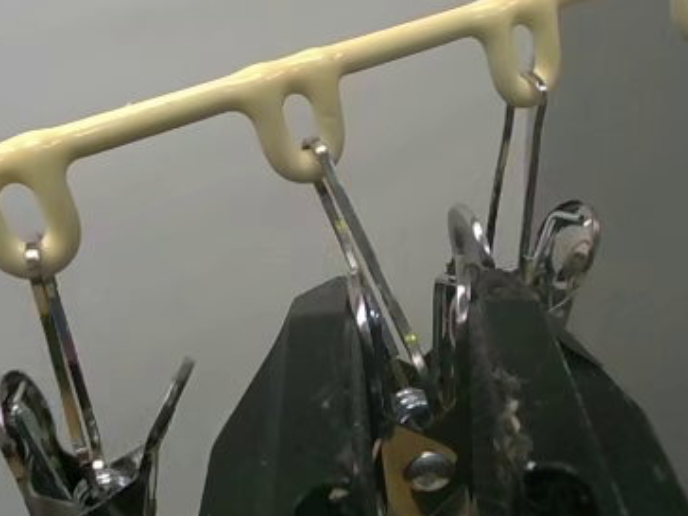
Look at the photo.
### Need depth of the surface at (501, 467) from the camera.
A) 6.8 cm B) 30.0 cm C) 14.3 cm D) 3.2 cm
A) 6.8 cm

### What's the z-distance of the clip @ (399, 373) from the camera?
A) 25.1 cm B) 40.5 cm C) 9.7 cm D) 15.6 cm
C) 9.7 cm

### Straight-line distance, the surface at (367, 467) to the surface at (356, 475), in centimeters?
0.2 cm

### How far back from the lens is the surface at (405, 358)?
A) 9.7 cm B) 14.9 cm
A) 9.7 cm

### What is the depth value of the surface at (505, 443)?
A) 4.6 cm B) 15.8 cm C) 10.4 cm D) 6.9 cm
D) 6.9 cm

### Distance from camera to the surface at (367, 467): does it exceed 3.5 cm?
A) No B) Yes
B) Yes

